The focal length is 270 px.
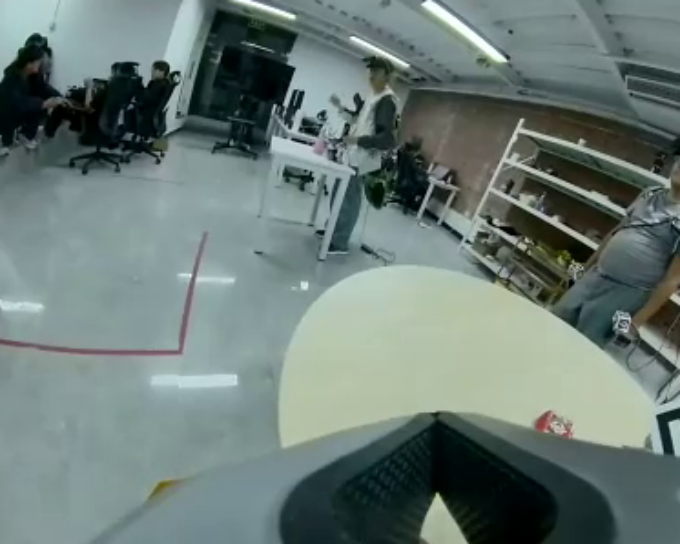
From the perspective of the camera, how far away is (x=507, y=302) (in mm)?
796

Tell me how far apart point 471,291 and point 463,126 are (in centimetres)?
493.1

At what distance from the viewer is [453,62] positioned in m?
4.11

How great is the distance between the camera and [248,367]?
124.6cm

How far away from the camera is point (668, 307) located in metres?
1.35

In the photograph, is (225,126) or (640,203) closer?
(640,203)

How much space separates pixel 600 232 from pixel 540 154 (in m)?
1.48

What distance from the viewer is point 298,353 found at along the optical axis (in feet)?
1.40

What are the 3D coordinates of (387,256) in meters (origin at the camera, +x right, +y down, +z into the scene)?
(0.465, -0.158, 2.728)

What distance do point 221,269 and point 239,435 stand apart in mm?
1142

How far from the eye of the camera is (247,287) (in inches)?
69.43

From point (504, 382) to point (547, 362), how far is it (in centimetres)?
21.4

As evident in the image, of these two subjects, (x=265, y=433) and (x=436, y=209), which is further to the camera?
(x=436, y=209)

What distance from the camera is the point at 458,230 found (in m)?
4.29

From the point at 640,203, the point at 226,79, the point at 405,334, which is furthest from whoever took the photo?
the point at 226,79

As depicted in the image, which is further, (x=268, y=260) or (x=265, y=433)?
(x=268, y=260)

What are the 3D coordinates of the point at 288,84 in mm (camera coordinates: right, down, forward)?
(-1055, -3224, 4478)

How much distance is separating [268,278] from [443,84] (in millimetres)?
5640

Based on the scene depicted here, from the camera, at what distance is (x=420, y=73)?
5.19m

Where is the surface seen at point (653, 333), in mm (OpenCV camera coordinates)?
(2820, 581, 1423)

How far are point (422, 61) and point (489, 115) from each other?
1870 mm

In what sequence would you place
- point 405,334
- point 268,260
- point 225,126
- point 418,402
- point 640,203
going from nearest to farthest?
1. point 418,402
2. point 405,334
3. point 640,203
4. point 268,260
5. point 225,126

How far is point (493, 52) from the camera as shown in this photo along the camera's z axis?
227.9cm
